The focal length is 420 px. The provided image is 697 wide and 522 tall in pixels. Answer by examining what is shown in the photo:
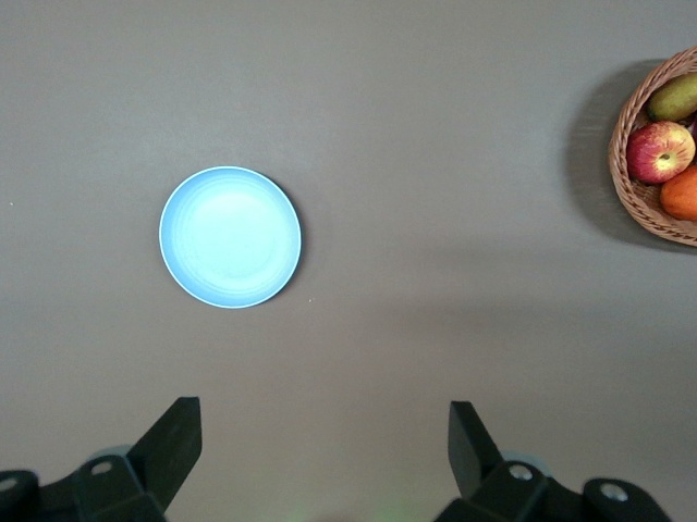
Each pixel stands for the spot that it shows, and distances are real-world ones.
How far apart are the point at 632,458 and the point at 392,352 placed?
0.421m

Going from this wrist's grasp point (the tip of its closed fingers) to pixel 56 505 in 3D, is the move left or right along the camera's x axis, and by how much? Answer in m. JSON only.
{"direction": "left", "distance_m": 0.059}

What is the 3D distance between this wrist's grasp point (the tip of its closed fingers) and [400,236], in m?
0.466

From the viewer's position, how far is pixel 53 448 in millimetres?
675

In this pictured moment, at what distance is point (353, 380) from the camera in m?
0.649

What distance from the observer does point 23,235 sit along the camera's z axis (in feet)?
2.026

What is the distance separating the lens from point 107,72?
1.899 feet

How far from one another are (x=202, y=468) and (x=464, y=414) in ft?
2.197

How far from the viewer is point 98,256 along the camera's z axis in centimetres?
62.1

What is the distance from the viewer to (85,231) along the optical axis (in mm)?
616

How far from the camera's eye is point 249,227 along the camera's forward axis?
0.606m

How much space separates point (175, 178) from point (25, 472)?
0.559m

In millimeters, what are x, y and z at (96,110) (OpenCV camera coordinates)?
(-359, -218, 587)

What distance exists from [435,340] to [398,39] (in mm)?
430

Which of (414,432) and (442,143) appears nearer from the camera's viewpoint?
(442,143)

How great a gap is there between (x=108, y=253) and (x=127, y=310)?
0.089 metres

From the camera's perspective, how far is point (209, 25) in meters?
0.567

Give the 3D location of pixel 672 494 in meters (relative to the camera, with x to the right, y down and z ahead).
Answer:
(0.513, 0.367, 0.673)

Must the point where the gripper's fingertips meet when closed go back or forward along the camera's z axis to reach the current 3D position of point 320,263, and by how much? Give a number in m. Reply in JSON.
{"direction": "forward", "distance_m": 0.455}

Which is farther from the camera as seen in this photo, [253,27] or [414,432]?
[414,432]

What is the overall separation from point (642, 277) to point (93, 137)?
2.689 feet

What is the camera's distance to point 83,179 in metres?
0.603

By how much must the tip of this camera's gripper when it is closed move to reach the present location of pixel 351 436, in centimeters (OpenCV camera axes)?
(0.9, 20.8, 50.0)

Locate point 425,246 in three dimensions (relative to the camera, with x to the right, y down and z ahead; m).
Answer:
(0.106, -0.028, 0.613)
